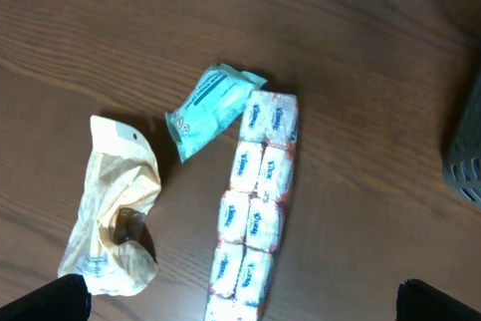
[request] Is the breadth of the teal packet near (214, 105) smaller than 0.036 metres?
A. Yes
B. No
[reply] B
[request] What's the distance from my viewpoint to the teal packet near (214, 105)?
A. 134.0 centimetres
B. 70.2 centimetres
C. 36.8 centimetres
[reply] C
